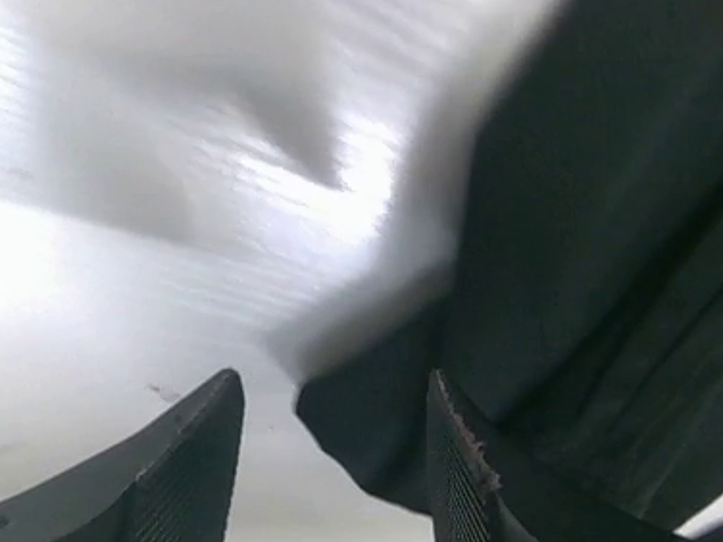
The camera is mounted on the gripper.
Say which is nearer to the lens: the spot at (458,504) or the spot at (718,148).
Of the two, the spot at (458,504) and the spot at (718,148), the one nearest the camera is the spot at (458,504).

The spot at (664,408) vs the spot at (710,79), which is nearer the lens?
Of the spot at (664,408) and the spot at (710,79), the shallower in depth is the spot at (710,79).

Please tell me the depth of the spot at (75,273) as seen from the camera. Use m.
The spot at (75,273) appears at a camera distance of 0.162 m.

